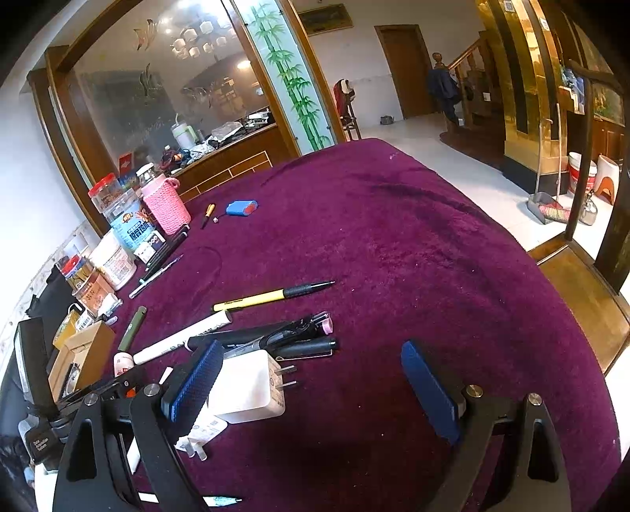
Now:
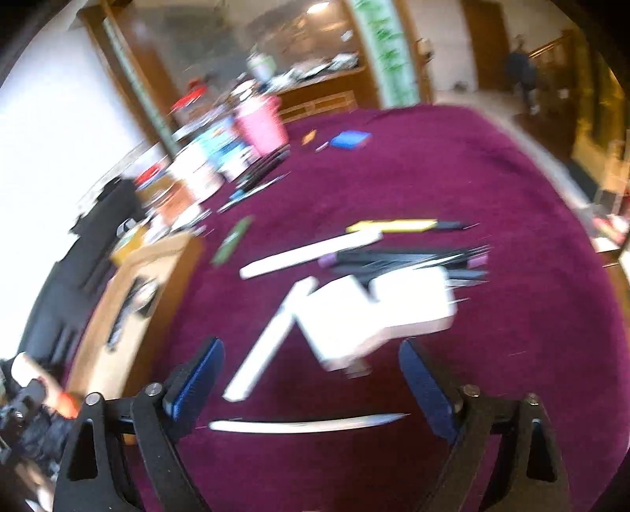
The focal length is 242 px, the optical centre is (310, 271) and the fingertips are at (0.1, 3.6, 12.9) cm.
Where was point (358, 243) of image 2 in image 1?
[214, 325]
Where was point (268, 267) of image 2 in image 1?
[153, 353]
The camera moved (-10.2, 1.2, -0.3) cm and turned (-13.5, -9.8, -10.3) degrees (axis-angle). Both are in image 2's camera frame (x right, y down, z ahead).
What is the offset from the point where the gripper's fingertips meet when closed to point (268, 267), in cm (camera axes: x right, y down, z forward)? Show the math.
Match in image 1: (153, 353)
Lens distortion: too large to triangulate
Estimated depth ≈ 25.8 cm
Right of the camera = (x − centre x) × depth ÷ focal length = (268 − 310) × 25.8 ÷ 242 = -4.5 cm
Down from the camera = (y − centre y) × depth ÷ focal length = (267 − 271) × 25.8 ÷ 242 = -0.4 cm
Offset = (right, down, depth) − fingertips = (-4.5, -0.4, 25.8) − (0.1, 3.6, 12.9) = (-4.6, -4.0, 12.9) cm
Between the fingers? no
